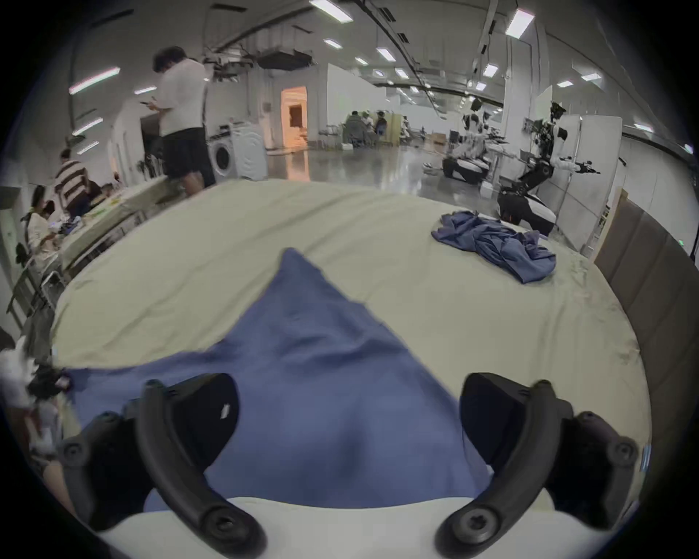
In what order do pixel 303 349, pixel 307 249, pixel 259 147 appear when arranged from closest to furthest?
pixel 303 349, pixel 307 249, pixel 259 147

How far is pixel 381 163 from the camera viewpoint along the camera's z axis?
3.562m

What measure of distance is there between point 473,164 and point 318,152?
383.7 cm

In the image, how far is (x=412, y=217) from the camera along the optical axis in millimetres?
545

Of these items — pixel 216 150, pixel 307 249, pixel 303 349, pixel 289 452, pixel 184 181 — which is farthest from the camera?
pixel 216 150

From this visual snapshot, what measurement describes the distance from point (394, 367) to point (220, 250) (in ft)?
1.410

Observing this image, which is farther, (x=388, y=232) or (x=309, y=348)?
(x=388, y=232)

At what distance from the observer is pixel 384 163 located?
3560 millimetres

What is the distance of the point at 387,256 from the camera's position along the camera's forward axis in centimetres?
40.0

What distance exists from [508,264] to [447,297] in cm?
21.2

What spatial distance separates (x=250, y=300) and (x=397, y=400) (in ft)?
0.836

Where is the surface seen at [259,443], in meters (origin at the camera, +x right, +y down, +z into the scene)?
(-0.092, 0.167, 0.155)

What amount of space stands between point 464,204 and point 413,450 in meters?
2.537

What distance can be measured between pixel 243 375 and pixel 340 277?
216mm

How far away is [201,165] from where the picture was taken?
4.164 feet

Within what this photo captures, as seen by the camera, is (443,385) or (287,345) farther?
(287,345)

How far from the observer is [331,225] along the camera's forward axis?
492 millimetres

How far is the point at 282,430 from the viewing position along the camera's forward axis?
0.169 meters

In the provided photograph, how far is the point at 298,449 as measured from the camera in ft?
0.511

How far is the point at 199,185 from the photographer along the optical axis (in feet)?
4.198

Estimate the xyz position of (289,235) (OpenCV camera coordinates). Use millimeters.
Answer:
(-138, -102, 457)

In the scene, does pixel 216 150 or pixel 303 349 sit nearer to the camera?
pixel 303 349

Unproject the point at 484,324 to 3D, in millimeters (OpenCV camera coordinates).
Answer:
(210, 69, 274)
